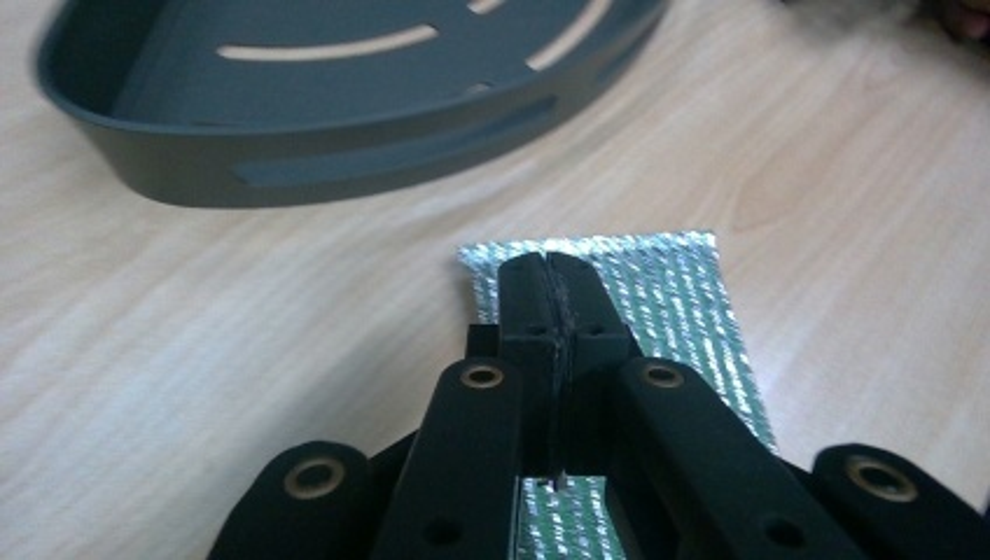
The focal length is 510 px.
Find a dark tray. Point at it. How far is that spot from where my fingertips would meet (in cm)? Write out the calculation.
Where the fingertips would meet: at (541, 309), depth ≈ 11.2 cm
Dark tray: at (246, 101), depth ≈ 19.0 cm
Ahead = object depth - fingertip depth = 19.0 - 11.2 = 7.8 cm
Right of the fingertips ≈ -10.4 cm
Down from the fingertips ≈ -7.4 cm
Distance = sqrt(ahead^2 + right^2 + down^2) = sqrt(7.8^2 + (-10.4)^2 + (-7.4)^2) = 15.0 cm
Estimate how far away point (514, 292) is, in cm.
9.5
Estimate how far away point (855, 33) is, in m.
0.268
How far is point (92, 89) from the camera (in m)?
0.161
